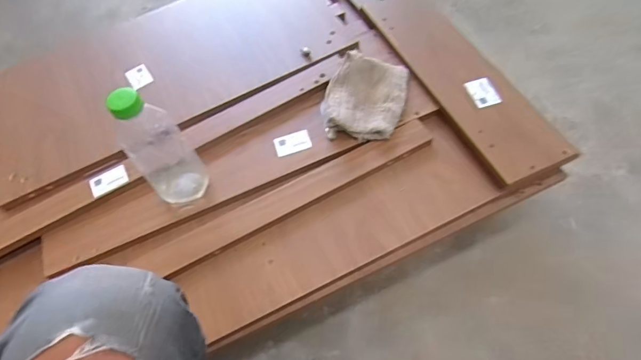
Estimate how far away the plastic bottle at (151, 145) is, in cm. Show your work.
Edges: (113, 90), (195, 200)
True span ≈ 20.1 cm
Apparent span = √((195 − 113)² + (200 − 90)²) = 137 px
Focal length ≈ 400 px
Distance = focal length × true span ÷ apparent span = 400 × 20.1 ÷ 137 = 58.7 cm
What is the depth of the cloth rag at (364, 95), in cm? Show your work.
Edges: (361, 53), (361, 141)
True span ≈ 15.6 cm
Apparent span = 141 − 53 = 88 px
Distance = focal length × true span ÷ apparent span = 400 × 15.6 ÷ 88 = 70.9 cm
